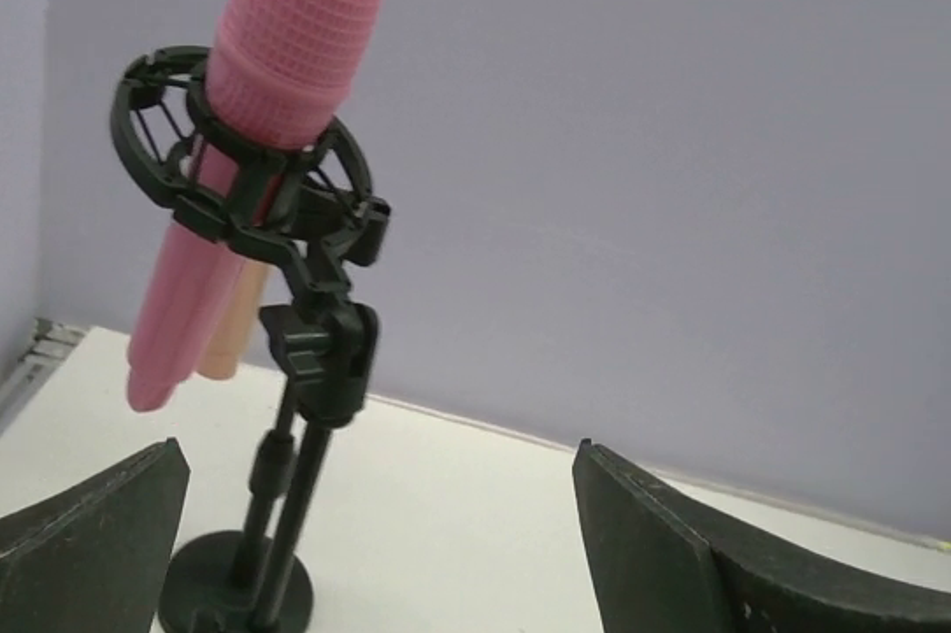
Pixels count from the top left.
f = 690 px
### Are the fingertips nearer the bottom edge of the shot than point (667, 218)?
yes

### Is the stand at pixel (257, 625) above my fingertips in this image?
no

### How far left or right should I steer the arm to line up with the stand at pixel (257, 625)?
56 millimetres to the left

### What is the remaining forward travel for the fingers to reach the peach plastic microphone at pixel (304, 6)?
121 millimetres

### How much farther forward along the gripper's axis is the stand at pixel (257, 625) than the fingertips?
20 millimetres

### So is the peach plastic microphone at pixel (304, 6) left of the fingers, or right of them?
left

